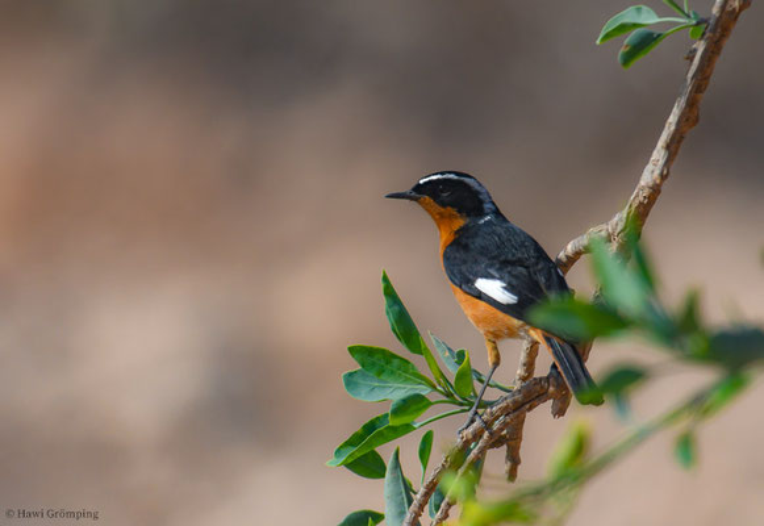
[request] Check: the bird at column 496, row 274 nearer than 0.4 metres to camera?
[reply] no
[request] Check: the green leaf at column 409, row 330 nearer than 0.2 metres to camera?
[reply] no
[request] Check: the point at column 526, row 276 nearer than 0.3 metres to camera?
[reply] no
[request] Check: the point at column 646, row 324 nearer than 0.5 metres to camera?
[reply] yes
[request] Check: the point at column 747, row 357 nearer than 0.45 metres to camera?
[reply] yes
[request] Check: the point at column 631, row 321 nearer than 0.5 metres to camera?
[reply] yes
